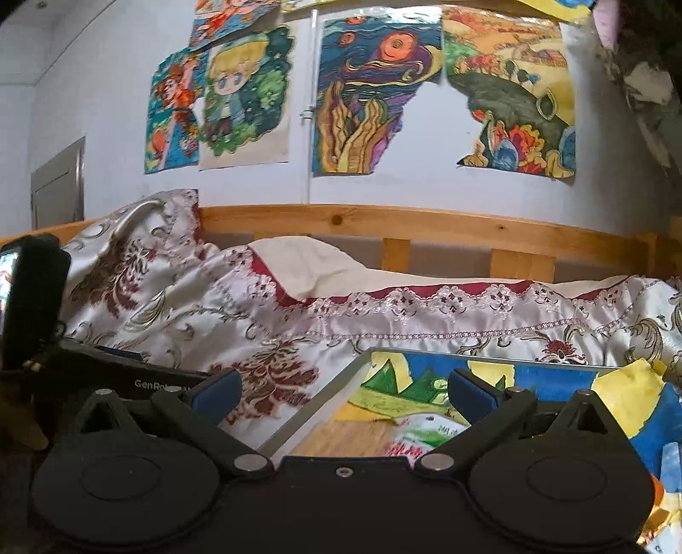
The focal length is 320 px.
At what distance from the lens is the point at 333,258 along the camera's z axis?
553 mm

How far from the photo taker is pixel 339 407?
32.4cm

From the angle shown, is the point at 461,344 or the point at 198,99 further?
the point at 198,99

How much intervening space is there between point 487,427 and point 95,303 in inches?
20.25

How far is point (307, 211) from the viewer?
583 mm

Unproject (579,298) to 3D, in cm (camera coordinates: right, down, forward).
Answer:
(36.0, 0.5, 39.6)

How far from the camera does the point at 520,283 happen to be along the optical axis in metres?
0.419

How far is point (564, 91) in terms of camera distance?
0.411 metres

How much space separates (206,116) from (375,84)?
43.2 centimetres

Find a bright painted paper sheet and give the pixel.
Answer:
[493,379]

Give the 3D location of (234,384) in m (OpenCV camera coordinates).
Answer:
(-0.044, 0.036, 0.119)

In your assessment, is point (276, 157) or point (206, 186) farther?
point (206, 186)

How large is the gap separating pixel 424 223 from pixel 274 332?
30.5 cm

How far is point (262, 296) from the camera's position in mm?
461

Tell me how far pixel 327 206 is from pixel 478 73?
40.3cm

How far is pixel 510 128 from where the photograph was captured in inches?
18.85

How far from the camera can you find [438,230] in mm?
516

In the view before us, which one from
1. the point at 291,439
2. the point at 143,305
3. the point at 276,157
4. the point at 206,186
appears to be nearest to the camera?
the point at 291,439
